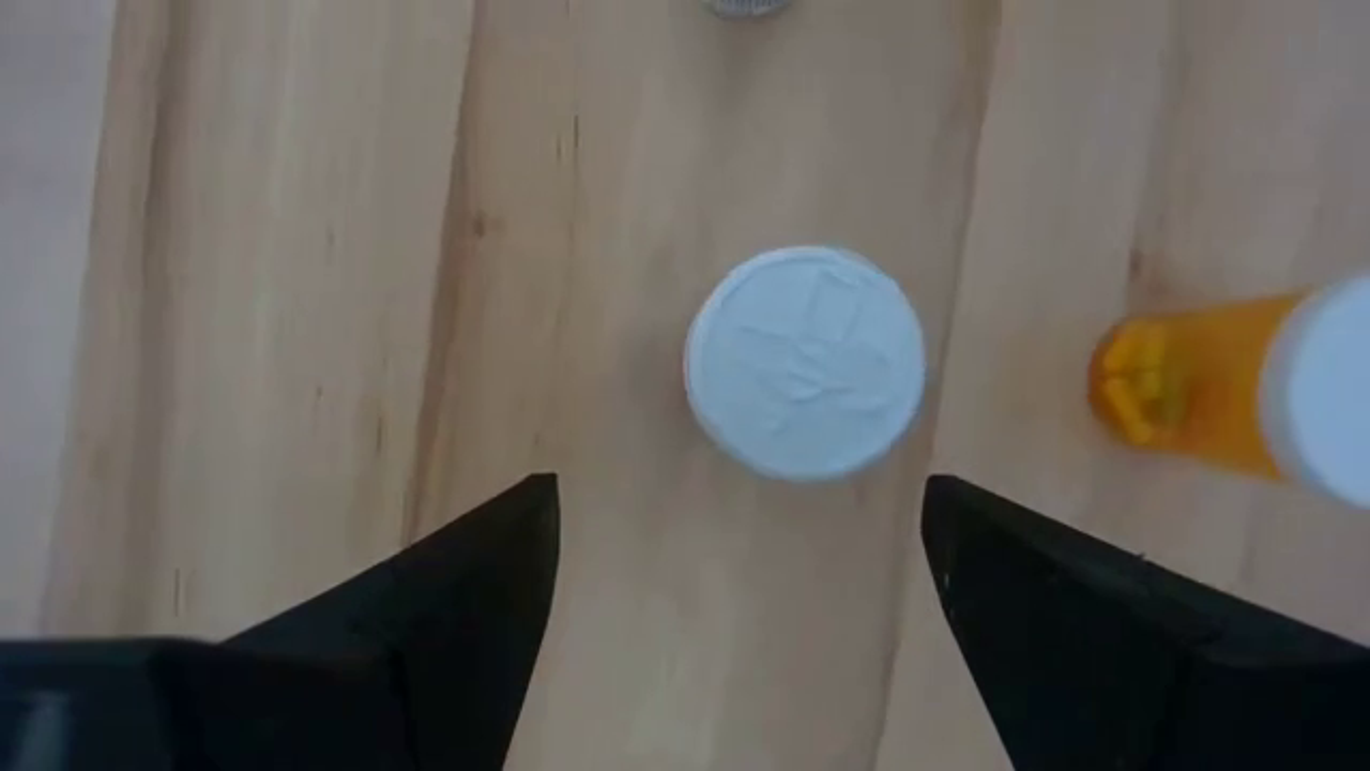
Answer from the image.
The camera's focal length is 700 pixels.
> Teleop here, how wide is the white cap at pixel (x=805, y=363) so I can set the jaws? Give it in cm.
Maybe 4.0 cm.
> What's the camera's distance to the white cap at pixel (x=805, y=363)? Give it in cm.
Close to 11.6 cm.
